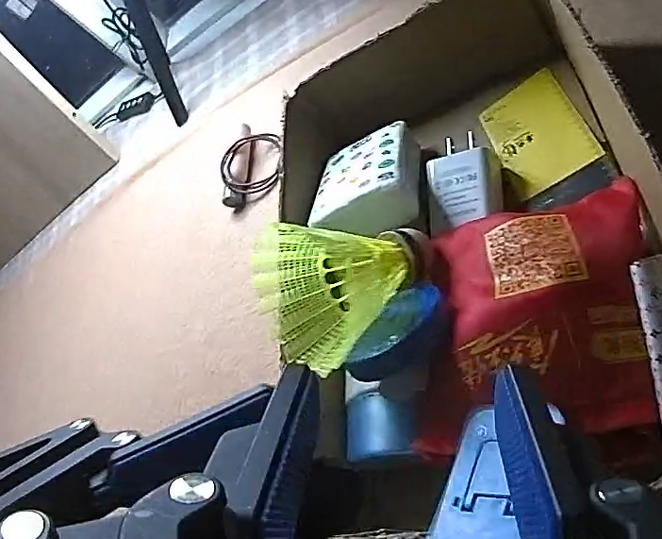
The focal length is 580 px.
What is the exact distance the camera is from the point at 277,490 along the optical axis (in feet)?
0.284

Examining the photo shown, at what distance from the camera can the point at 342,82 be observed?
13.32 inches

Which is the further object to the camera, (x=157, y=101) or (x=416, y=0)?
(x=157, y=101)

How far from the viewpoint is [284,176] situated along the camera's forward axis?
0.312 metres

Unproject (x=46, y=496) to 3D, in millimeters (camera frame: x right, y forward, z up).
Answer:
(-80, 139, -63)

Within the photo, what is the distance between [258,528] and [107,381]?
16.76 inches

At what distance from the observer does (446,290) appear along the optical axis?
23.6cm

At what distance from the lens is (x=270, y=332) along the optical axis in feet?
1.192

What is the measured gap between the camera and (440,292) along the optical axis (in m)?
0.233

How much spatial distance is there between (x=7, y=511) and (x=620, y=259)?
0.722ft

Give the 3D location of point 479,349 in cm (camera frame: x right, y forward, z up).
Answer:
(5.4, 21.0, -3.0)

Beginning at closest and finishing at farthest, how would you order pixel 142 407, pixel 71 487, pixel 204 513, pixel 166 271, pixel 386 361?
pixel 204 513, pixel 71 487, pixel 386 361, pixel 142 407, pixel 166 271

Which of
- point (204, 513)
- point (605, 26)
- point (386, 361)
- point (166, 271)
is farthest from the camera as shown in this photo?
point (166, 271)

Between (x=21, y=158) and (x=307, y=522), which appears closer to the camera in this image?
(x=307, y=522)

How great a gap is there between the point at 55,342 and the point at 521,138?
0.487 meters

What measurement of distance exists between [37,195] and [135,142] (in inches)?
6.33

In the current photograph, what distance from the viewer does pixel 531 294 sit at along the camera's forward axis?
0.205 m

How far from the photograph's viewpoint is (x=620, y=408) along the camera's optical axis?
7.26 inches

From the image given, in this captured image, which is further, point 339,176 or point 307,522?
point 339,176

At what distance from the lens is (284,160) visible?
318 millimetres

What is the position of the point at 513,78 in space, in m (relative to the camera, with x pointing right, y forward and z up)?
(0.106, 0.318, 0.112)

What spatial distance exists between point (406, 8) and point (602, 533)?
16.81 inches

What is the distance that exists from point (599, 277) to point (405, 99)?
0.191 metres
